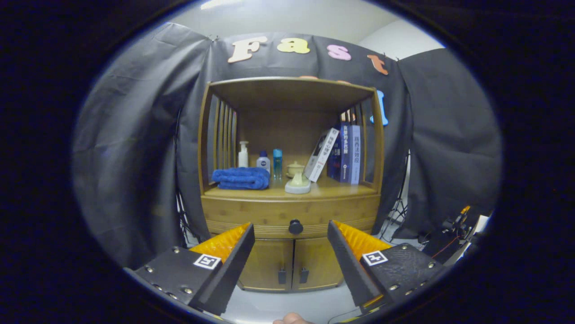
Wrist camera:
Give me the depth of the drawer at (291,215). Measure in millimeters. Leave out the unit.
378
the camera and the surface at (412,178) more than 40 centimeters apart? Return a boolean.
True
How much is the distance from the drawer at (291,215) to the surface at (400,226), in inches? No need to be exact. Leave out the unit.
55
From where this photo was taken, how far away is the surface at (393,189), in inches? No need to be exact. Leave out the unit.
38
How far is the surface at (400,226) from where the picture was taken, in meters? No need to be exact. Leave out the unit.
1.05
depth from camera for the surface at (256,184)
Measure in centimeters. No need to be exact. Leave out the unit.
44
